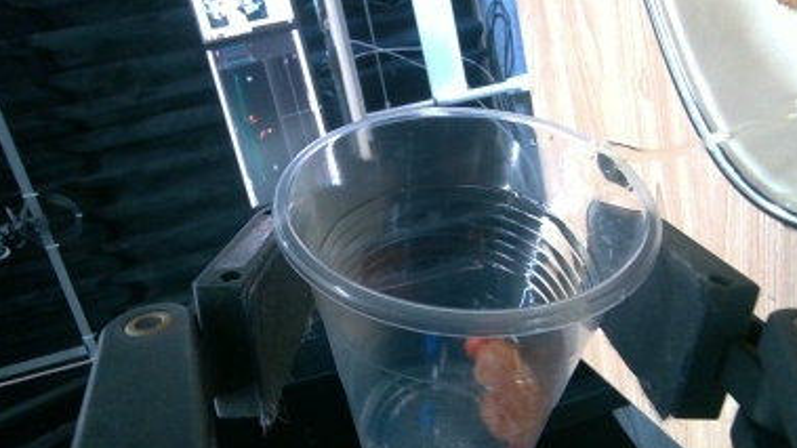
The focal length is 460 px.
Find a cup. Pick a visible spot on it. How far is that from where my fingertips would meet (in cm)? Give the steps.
Where the fingertips would meet: pixel (451, 243), depth: about 11.2 cm
Cup: pixel (467, 224), depth: about 12.7 cm
Forward = object depth - fingertip depth = 12.7 - 11.2 = 1.5 cm
Right of the fingertips: about 0.6 cm
Down from the fingertips: about -0.4 cm
Total distance = sqrt(forward^2 + right^2 + down^2) = sqrt(1.5^2 + 0.6^2 + (-0.4)^2) = 1.7 cm
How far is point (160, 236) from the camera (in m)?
2.020
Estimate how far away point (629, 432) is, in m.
1.412
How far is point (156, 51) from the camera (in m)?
1.842
